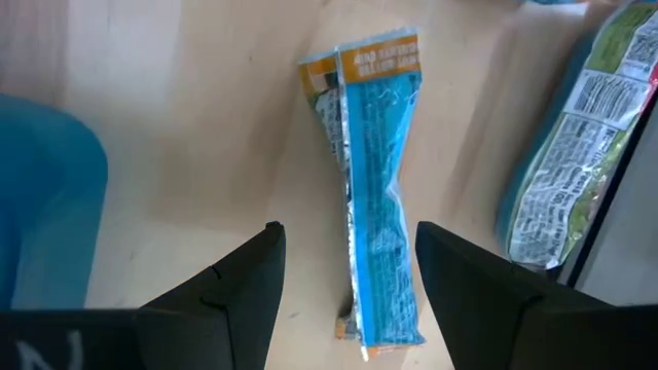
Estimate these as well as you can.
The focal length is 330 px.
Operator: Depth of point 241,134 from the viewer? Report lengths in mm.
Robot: About 126 millimeters
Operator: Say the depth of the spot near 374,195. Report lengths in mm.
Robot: About 116 millimeters
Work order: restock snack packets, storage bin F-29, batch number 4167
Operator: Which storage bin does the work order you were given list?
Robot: The work order lists storage bin F-29.
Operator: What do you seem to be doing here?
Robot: I seem to be lining up my gripper to pick up a wrapped packet from the table.
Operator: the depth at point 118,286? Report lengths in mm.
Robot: About 127 millimeters
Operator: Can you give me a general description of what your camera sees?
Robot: A slim blue packet with orange ends lies on a pale wooden surface, with black gripper fingers on either side of it. A smooth blue object is partly in view on the left. On the right there is another package with a barcode and printed text, next to a grey object with a dark edge.
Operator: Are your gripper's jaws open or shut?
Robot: Open
